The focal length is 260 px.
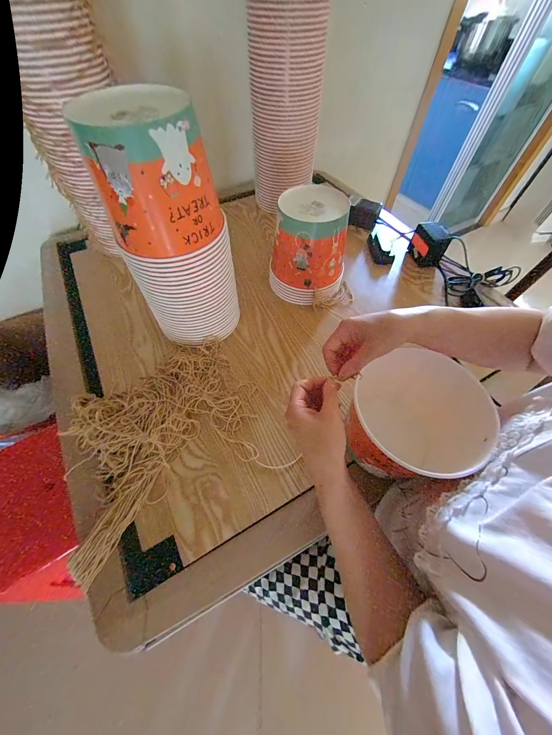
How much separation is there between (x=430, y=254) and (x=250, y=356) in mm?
482

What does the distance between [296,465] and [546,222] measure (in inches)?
105.33

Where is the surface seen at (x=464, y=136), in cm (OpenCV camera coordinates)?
(118.8, -145.9, 167.3)

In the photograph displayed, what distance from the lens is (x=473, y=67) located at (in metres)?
1.455

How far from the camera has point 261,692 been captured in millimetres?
409

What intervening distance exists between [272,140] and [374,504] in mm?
995

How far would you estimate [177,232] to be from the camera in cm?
33.1

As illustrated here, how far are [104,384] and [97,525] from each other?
0.751ft

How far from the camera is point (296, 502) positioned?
14.62 inches

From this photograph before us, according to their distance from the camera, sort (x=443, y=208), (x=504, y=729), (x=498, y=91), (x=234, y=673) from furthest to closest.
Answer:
1. (x=443, y=208)
2. (x=498, y=91)
3. (x=234, y=673)
4. (x=504, y=729)

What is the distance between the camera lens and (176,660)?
16.48 inches

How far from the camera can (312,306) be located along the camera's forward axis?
561mm

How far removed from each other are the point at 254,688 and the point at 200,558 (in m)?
0.277

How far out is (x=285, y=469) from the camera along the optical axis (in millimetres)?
393

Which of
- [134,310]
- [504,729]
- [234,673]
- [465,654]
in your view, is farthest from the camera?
[134,310]

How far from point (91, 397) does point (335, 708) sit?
64.9cm

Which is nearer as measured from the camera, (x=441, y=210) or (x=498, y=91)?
(x=498, y=91)

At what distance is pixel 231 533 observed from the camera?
34.9 cm

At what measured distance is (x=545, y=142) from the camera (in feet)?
5.416

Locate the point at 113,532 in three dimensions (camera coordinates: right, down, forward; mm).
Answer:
(-213, 217, 342)

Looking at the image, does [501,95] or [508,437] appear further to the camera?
[501,95]

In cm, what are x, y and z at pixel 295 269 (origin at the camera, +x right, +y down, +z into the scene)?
(3.7, -18.8, 50.7)
